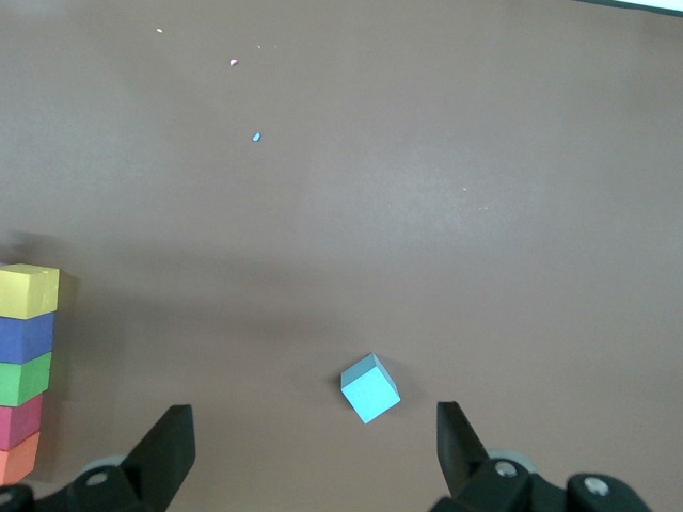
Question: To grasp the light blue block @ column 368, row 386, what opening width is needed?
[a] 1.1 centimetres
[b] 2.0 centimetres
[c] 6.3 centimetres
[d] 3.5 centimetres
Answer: [c] 6.3 centimetres

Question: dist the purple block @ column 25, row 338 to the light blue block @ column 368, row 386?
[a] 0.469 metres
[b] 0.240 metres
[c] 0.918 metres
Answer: [a] 0.469 metres

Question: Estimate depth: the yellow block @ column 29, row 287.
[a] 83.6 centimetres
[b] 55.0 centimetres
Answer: [b] 55.0 centimetres

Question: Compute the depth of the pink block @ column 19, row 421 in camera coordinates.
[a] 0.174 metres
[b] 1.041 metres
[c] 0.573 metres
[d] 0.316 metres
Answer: [c] 0.573 metres

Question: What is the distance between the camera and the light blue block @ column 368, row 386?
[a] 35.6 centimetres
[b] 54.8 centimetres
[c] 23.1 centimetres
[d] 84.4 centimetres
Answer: [b] 54.8 centimetres

